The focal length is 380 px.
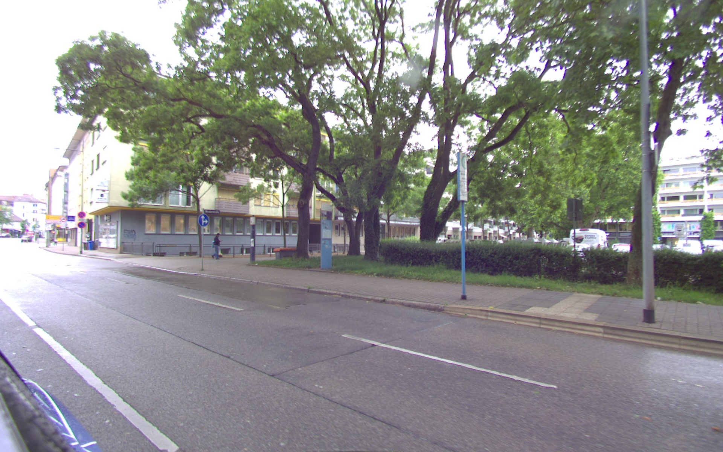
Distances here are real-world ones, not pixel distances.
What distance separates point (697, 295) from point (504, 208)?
13.2 meters

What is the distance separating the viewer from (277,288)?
12055 mm

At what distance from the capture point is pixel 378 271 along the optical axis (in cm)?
1437

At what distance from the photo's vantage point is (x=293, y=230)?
49.7m

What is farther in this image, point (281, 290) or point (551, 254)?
point (551, 254)

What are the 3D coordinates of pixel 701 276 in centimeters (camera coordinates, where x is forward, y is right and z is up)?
(1025, 944, -136)

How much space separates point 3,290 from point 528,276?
1600cm

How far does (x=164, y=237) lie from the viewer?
34299 mm

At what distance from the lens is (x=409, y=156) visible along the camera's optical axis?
827 inches

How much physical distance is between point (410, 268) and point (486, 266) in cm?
336

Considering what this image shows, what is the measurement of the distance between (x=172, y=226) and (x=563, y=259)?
32799mm

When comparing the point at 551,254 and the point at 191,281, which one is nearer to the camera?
the point at 551,254

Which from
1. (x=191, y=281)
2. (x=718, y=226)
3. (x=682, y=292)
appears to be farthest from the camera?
(x=718, y=226)

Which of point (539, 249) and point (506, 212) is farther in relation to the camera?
point (506, 212)

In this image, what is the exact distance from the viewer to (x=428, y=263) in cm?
1561

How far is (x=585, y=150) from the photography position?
973 inches

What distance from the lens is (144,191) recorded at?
24456 mm

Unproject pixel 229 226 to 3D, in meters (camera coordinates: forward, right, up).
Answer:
(39.73, -13.38, -0.24)

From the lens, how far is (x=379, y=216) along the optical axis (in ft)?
65.9

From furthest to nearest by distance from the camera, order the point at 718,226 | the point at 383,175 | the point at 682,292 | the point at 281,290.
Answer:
the point at 718,226
the point at 383,175
the point at 281,290
the point at 682,292

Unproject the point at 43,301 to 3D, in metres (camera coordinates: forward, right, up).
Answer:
(8.52, -7.08, -1.70)

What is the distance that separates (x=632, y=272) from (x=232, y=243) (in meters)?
35.9

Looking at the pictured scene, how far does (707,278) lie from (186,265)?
75.6 feet
